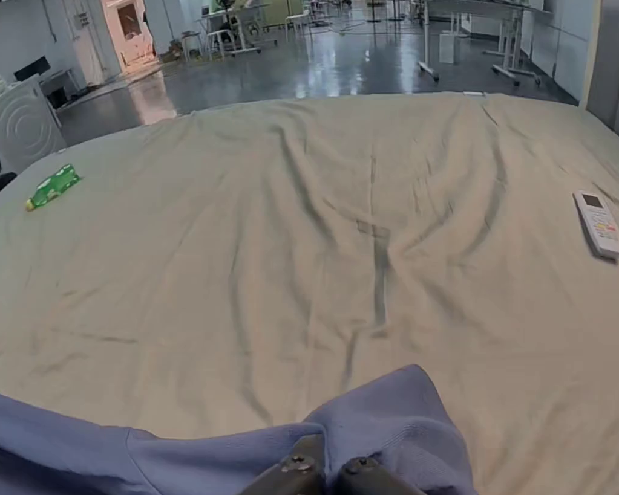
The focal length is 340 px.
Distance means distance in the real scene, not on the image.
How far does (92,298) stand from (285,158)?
0.393 meters

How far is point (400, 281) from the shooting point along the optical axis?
354 millimetres

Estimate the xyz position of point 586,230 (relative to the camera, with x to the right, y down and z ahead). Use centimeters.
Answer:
(37.5, -3.7, 36.9)

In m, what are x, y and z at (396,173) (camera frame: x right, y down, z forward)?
(0.133, -0.117, 0.517)

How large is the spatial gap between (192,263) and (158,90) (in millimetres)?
4747

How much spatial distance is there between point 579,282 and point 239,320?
38.6cm

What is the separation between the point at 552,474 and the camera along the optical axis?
18.0cm

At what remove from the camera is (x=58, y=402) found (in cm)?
29.5

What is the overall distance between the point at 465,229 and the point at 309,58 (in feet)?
13.622

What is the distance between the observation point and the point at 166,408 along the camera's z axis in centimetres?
28.1

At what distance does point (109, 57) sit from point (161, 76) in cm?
247.6

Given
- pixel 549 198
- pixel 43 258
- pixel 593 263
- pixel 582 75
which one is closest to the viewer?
pixel 593 263

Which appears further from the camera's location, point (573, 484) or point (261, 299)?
point (261, 299)

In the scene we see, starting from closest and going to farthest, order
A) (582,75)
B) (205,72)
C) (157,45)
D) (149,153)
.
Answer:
(149,153) < (582,75) < (205,72) < (157,45)

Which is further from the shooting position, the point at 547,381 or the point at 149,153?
the point at 149,153

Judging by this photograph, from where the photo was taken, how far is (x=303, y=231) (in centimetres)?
44.0

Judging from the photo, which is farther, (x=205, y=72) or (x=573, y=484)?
(x=205, y=72)

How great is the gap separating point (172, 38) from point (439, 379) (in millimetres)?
7629

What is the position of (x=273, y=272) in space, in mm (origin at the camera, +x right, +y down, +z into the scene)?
(-42, 29, 392)

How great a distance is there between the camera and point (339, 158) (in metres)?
0.578

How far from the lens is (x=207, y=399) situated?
284 mm

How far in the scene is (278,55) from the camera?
169.26 inches

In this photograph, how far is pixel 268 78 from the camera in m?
3.358
